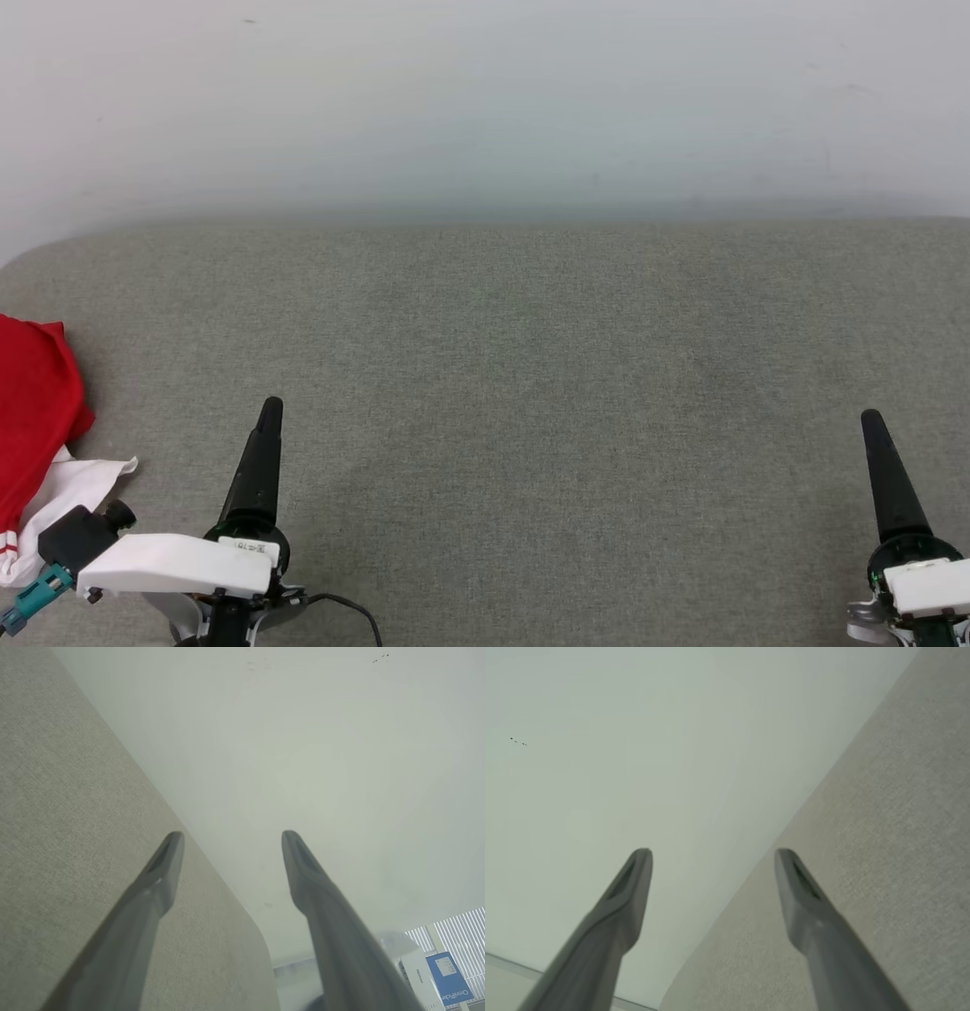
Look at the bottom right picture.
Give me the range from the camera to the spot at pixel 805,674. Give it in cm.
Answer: 52.0 centimeters
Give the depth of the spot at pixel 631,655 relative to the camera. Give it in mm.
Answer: 519 millimeters
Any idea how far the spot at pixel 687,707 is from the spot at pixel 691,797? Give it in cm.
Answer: 17.5 centimeters
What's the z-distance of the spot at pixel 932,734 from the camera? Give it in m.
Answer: 0.260 meters
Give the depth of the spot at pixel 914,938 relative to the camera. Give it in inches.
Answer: 7.6 inches
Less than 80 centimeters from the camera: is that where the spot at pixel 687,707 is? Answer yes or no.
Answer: yes
